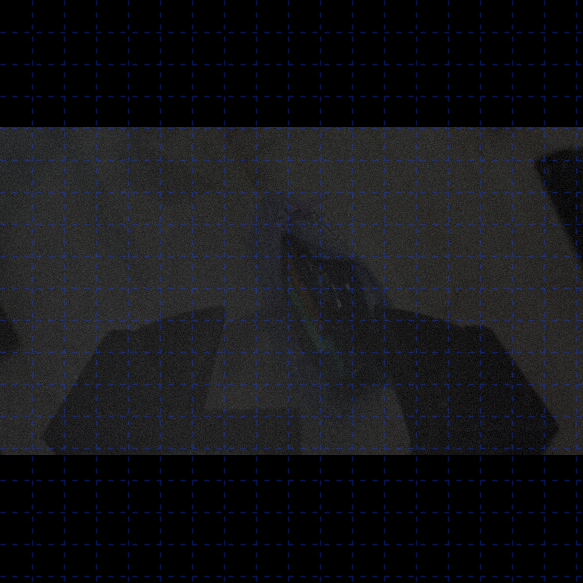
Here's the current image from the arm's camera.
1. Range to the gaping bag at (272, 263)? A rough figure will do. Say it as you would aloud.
Two hundred sixty-one millimetres.
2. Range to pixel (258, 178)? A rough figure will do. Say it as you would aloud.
Three hundred sixty-one millimetres.
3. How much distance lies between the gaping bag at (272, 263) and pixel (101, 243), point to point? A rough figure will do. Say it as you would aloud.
Two hundred nine millimetres.
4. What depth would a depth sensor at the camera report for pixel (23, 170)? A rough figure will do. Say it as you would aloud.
Three hundred fifty millimetres.
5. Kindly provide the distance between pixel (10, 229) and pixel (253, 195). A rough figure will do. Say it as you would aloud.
Two hundred fifty-six millimetres.
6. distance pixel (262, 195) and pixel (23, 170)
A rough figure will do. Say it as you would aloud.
Two hundred fifty-three millimetres.
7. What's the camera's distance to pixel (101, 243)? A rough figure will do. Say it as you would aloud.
Three hundred fifty-two millimetres.
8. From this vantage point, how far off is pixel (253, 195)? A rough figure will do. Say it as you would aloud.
Three hundred sixty millimetres.
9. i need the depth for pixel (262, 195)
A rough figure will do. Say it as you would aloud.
Three hundred sixty-one millimetres.
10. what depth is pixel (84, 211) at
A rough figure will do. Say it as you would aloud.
Three hundred fifty-two millimetres.
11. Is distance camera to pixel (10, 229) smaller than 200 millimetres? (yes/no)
No.
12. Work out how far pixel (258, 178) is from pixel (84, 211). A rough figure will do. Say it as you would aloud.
One hundred eighty-seven millimetres.
